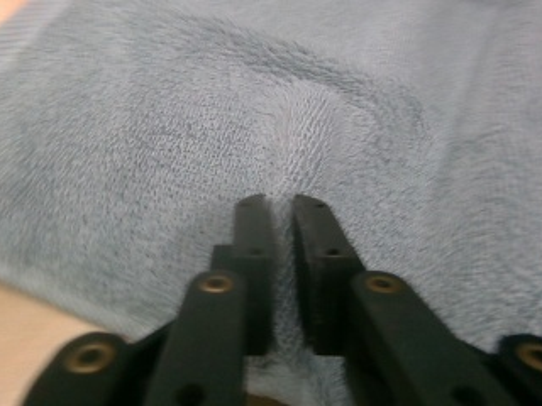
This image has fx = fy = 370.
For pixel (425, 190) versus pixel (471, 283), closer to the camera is pixel (471, 283).
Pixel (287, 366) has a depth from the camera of 9.4 centimetres.
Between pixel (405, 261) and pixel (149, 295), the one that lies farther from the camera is pixel (405, 261).
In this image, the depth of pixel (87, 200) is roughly 11.4 centimetres.
